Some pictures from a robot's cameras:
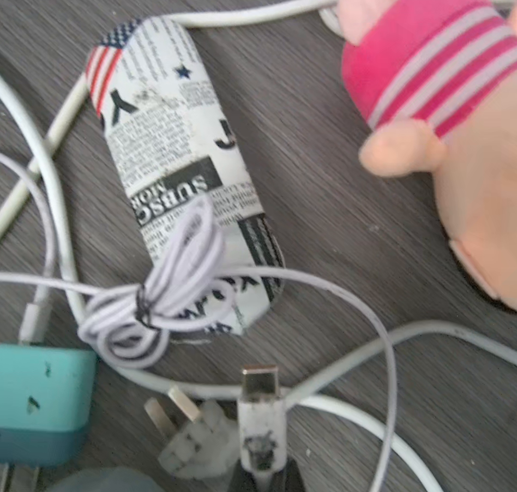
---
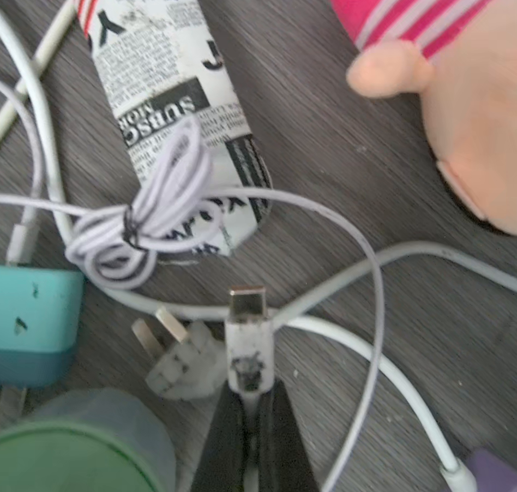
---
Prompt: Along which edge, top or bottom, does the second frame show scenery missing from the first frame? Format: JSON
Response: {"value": "bottom"}

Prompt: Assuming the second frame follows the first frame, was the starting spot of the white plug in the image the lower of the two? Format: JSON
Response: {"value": "yes"}

